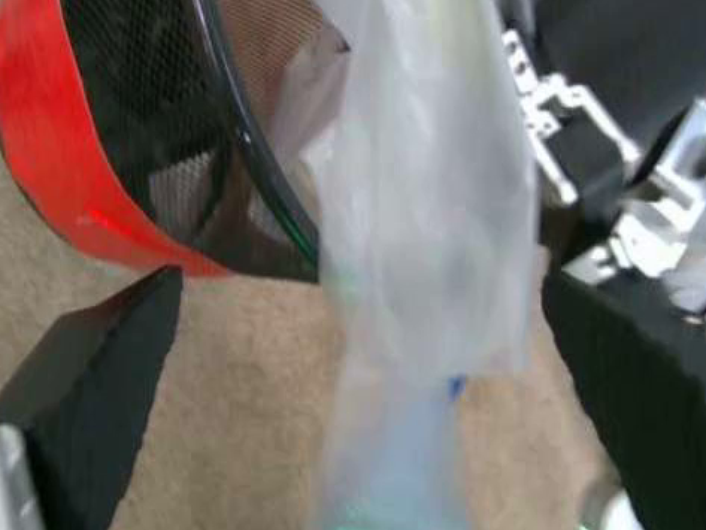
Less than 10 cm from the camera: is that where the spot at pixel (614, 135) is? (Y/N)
N
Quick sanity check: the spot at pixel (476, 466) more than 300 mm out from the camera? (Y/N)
Y
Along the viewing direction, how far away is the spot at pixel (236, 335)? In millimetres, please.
Approximately 460 mm
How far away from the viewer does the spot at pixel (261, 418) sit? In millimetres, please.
Approximately 447 mm
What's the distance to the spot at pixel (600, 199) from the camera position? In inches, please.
Approximately 9.7 in
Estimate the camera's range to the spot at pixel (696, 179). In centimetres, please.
Approximately 26.0 cm
